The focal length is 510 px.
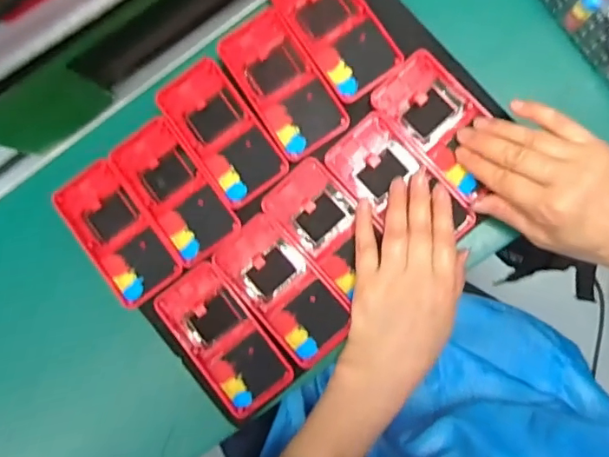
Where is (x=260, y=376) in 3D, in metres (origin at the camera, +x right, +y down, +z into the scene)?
(-0.037, 0.125, 0.435)

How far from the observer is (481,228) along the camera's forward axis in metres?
0.429

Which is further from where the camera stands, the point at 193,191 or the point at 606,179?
the point at 193,191

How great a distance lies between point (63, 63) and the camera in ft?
1.247

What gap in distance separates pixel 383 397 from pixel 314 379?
100mm

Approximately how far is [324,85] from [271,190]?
0.322 feet

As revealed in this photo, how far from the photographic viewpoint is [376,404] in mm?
409

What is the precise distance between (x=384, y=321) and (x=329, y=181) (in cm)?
12.5

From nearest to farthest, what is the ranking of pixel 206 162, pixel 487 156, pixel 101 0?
pixel 101 0
pixel 487 156
pixel 206 162

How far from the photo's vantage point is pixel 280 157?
1.416 ft

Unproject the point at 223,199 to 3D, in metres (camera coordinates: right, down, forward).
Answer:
(-0.069, -0.025, 0.437)

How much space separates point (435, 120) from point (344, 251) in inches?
5.25

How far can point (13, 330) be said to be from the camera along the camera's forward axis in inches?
23.84

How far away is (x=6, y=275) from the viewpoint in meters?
0.553

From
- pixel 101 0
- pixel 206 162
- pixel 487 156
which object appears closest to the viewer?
pixel 101 0

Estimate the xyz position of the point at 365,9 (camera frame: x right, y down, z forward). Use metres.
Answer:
(0.051, -0.183, 0.430)

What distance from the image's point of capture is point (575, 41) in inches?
16.70

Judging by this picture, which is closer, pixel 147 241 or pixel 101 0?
pixel 101 0

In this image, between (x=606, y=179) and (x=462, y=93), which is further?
(x=462, y=93)

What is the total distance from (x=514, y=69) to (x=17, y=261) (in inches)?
21.03

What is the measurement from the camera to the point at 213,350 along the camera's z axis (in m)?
0.438

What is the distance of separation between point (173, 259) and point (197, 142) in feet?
0.338

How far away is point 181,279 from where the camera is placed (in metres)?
0.441
